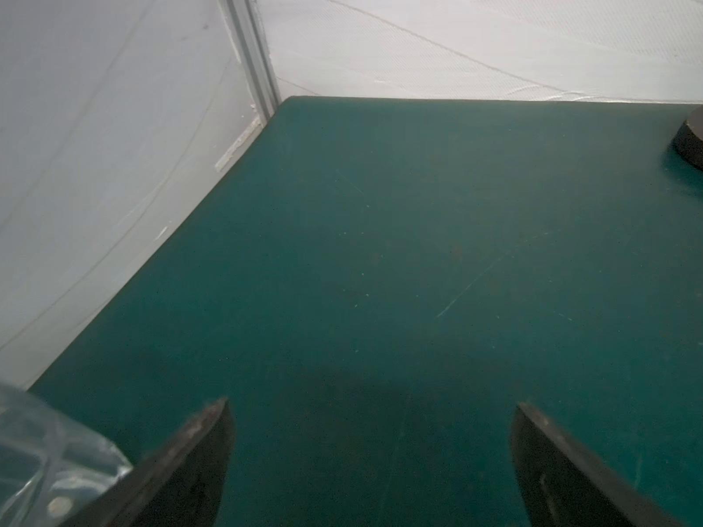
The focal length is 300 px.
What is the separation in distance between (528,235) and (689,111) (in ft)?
0.928

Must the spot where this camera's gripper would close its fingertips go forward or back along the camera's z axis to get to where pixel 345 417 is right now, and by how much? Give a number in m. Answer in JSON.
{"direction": "forward", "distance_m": 0.064}

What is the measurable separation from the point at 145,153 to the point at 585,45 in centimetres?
47.8

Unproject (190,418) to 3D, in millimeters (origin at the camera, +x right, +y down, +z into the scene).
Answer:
(-89, 81, 175)

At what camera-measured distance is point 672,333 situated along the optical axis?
155 millimetres

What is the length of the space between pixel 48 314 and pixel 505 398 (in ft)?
1.095

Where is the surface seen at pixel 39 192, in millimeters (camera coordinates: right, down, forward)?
(-232, -50, 239)

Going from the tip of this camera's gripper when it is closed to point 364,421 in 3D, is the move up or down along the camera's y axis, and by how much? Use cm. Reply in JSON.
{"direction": "down", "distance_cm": 2.9}

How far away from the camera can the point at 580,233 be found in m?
0.209

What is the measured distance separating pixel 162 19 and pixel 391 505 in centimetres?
41.6

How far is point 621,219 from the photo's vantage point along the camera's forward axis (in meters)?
0.211

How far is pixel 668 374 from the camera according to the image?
0.143m

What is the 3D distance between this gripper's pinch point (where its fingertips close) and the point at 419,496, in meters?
0.066

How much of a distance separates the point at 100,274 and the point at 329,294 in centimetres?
21.7

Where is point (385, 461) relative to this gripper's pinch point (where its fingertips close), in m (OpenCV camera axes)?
(0.009, 0.041, 0.048)

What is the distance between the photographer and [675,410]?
13.3cm

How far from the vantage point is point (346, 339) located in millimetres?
189

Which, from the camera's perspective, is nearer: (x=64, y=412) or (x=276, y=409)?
(x=276, y=409)

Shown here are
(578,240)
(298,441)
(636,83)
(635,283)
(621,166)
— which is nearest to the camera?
(298,441)

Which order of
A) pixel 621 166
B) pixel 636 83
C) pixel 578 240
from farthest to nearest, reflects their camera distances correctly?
1. pixel 636 83
2. pixel 621 166
3. pixel 578 240

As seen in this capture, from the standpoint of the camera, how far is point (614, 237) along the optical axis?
20.2 centimetres

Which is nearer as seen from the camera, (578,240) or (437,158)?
(578,240)

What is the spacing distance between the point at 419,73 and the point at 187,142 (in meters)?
0.288

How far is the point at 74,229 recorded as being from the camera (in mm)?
261

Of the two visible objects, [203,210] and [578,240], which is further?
[203,210]

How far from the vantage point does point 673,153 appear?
0.818 ft

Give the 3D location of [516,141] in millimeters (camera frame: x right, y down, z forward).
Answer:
(177, -122, 300)
